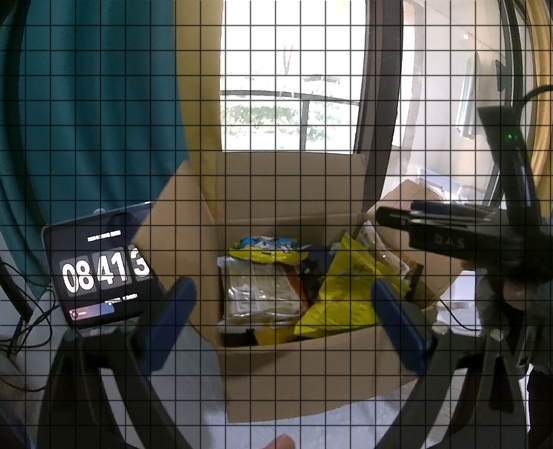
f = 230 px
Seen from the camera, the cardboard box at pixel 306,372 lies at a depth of 18.4 centimeters.
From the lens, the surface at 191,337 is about 30.7 centimeters away.
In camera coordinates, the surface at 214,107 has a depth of 29.0 centimeters.
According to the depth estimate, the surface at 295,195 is 38.6 centimeters from the camera.
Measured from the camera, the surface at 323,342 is 19.0 centimeters away.
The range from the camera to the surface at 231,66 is 38.6 centimeters.
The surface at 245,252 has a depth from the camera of 30.9 centimeters.
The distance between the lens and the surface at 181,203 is 24.7 centimeters.
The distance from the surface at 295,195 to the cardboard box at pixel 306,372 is 27.7 centimeters.
